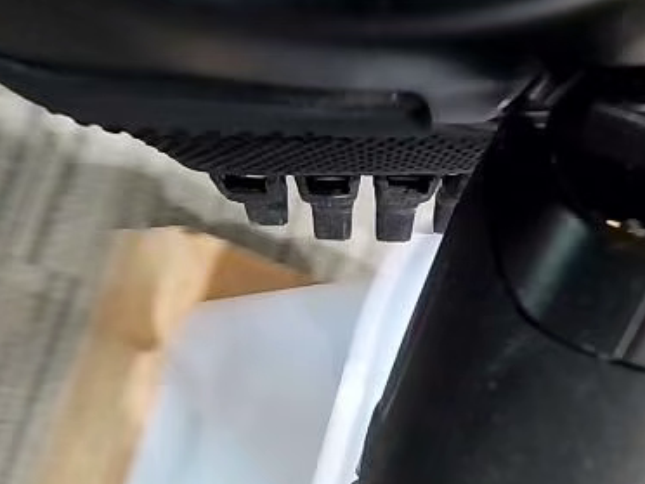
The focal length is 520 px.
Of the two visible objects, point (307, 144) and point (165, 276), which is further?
point (165, 276)

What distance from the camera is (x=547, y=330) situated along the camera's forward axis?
0.176 feet

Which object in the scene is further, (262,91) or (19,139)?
(19,139)

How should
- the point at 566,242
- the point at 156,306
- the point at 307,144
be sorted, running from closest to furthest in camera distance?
1. the point at 566,242
2. the point at 307,144
3. the point at 156,306

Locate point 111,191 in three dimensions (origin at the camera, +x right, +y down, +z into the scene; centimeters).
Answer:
(-22.0, -5.2, 58.3)

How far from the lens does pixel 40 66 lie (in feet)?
0.20

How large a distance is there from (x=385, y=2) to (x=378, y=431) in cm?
5.4

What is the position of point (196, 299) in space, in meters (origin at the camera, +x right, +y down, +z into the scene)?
(-0.106, 0.050, 0.459)

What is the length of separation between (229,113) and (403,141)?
26mm

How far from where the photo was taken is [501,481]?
0.06m

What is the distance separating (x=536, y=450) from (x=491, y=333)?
0.01m

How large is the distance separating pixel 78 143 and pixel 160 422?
0.983 feet

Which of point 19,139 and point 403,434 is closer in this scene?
point 403,434

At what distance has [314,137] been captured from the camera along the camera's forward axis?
3.23 inches

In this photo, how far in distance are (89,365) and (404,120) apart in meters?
0.59

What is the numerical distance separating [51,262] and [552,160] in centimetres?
58.4

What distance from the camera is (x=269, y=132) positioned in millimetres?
70

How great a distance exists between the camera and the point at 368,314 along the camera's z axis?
226 mm

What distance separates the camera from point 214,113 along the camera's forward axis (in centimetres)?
6.5

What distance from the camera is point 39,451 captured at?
1.834 ft

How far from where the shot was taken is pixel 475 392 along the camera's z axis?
0.194 feet

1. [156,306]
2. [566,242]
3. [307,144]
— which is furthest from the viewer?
[156,306]

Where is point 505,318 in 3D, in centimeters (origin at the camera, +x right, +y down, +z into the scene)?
(2.0, 0.8, 5.6)
